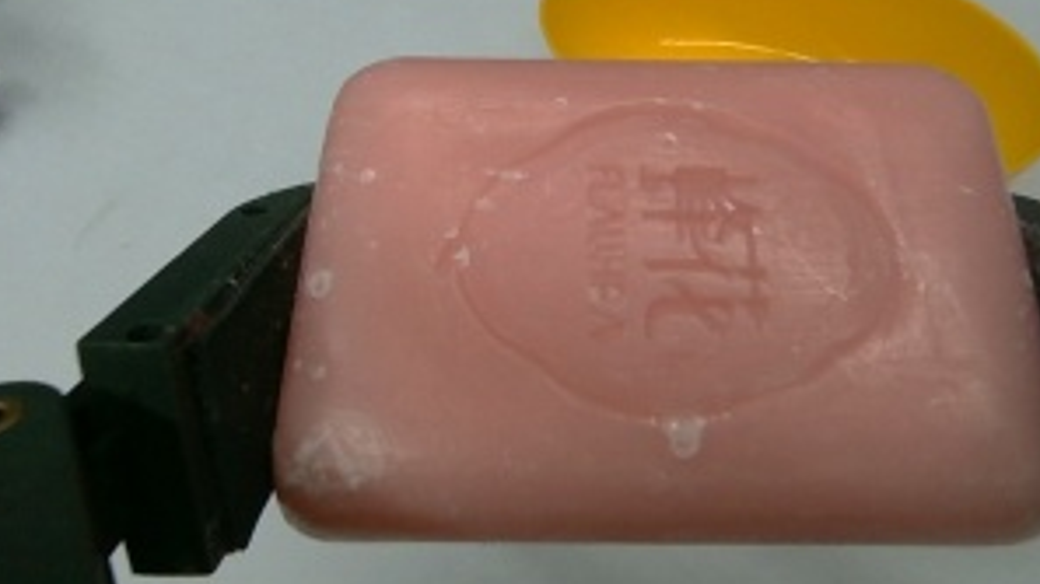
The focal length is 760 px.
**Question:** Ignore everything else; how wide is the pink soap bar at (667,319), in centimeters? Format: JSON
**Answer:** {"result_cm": 4.8}

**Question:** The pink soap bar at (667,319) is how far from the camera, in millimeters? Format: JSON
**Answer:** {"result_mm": 72}

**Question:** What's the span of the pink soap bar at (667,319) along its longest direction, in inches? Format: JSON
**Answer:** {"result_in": 2.9}

